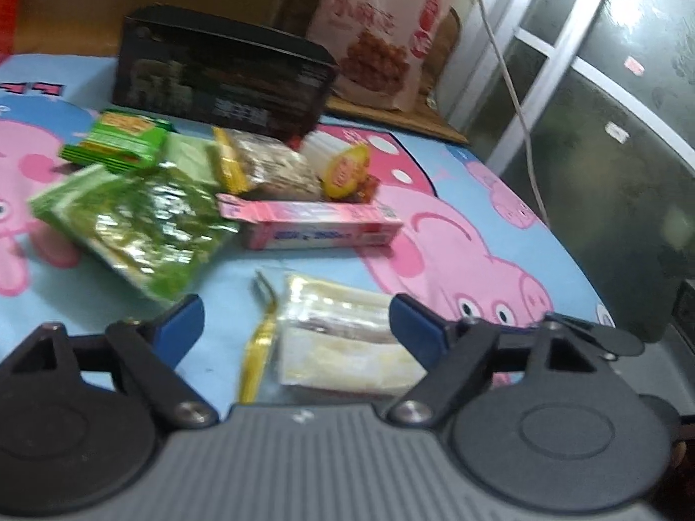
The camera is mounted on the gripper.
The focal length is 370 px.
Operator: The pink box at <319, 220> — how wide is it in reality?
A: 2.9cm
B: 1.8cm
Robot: A
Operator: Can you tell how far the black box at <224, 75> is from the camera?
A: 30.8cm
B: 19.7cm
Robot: A
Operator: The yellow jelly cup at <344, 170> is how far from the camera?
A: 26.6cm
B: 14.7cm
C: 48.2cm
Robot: A
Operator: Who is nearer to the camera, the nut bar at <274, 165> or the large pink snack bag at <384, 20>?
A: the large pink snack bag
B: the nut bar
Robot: B
